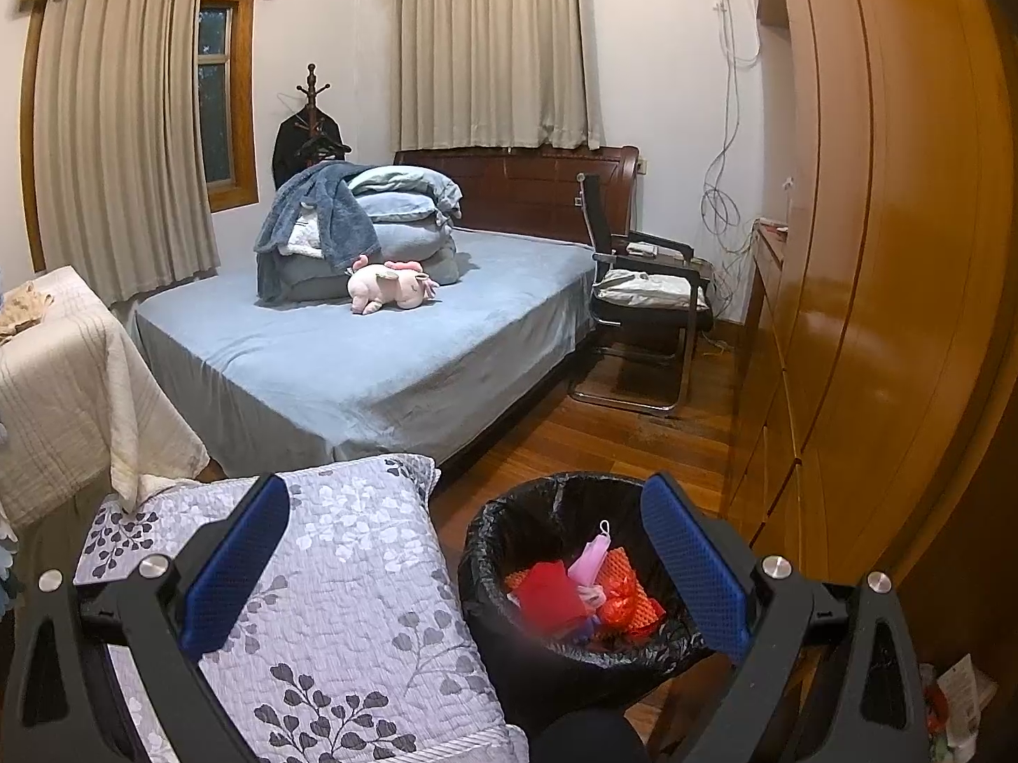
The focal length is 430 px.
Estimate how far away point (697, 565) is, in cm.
8.3
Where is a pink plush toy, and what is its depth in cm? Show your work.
Location: (376, 283)
Edge pixels: (348, 286), (428, 277)
Size in the image = √((428 − 348)² + (286 − 277)²) = 81 px
Physical size ≈ 28.0 cm
Distance = focal length × physical size / size in the image = 430 × 28.0 / 81 = 148.6 cm
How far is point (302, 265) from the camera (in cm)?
156.2
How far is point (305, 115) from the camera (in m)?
2.544
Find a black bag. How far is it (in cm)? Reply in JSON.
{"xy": [542, 520], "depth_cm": 57.2}
